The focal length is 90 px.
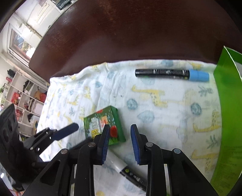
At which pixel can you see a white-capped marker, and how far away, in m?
(125,169), 0.105 m

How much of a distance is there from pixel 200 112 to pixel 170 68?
0.087m

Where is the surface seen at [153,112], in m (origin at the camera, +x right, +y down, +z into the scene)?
(0.050, 0.013, 0.135)

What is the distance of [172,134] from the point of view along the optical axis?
0.111 m

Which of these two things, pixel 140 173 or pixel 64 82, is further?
pixel 64 82

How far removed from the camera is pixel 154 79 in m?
0.153

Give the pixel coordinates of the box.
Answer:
(104,125)

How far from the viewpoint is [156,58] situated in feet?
0.586

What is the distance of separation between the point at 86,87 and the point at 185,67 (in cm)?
22.3

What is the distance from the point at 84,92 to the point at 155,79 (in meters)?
0.167

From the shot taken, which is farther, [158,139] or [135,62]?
[135,62]

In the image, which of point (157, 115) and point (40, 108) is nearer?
point (157, 115)

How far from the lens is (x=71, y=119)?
0.205 meters

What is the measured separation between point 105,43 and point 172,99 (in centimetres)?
16.4

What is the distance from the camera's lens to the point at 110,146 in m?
0.138

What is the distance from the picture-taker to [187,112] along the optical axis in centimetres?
11.2

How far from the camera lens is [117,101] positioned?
0.167 meters

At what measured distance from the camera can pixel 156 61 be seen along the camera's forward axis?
149 mm

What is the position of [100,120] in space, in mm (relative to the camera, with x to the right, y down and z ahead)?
(-32, 27, 147)
